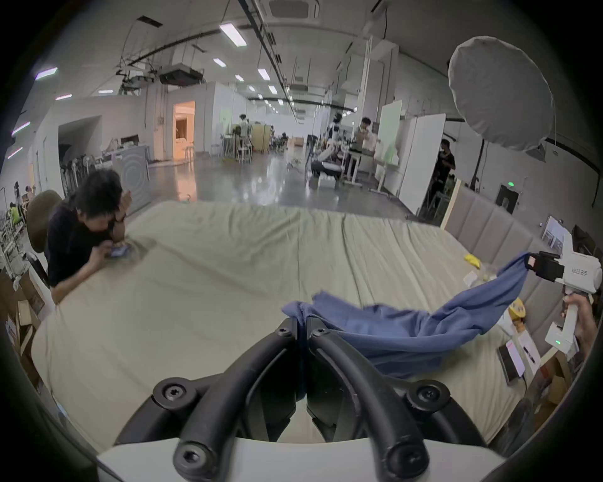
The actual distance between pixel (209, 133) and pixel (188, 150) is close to 0.98 m.
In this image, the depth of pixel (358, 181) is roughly 4.24 m.
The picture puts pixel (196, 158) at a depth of 5.16 m.
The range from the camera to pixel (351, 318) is 0.39 m.
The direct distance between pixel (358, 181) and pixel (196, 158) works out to 5.39 m.
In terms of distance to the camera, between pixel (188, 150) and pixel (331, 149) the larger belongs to pixel (188, 150).
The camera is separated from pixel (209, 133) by 5.10 m.
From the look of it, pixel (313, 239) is 0.71 m from the camera.
